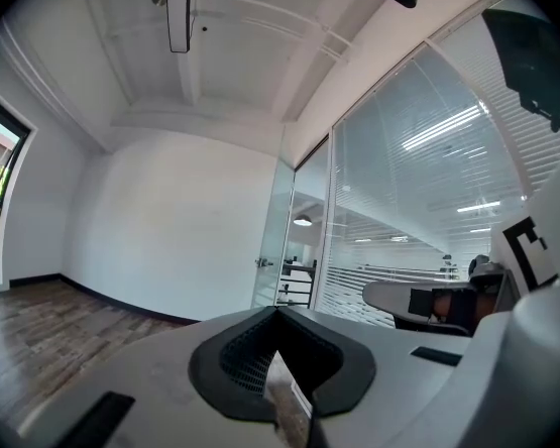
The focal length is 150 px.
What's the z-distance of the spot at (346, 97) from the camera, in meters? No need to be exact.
1.18

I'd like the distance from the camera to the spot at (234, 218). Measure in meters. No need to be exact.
1.84

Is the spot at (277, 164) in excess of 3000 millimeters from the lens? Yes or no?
no

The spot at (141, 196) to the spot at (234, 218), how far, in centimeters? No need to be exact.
124

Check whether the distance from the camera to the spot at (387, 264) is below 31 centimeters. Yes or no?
no

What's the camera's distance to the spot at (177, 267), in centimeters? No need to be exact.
153

